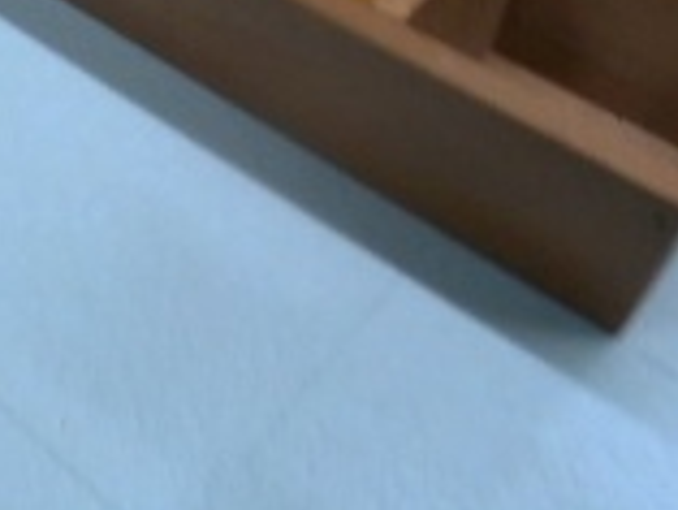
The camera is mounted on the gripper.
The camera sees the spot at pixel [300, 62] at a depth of 19.6 cm.
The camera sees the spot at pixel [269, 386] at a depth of 19.5 cm.
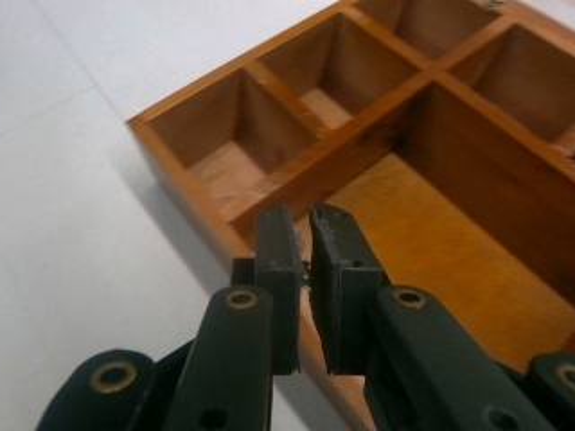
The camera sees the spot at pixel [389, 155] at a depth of 22.1 cm.
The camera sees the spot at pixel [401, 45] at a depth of 19.2 cm.
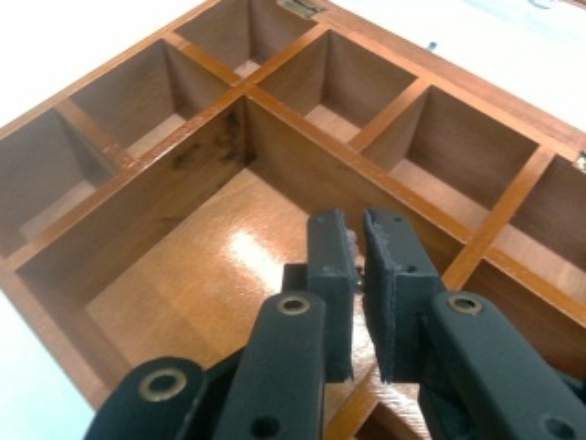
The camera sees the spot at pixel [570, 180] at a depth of 16.3 cm.
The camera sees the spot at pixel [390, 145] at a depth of 19.3 cm.
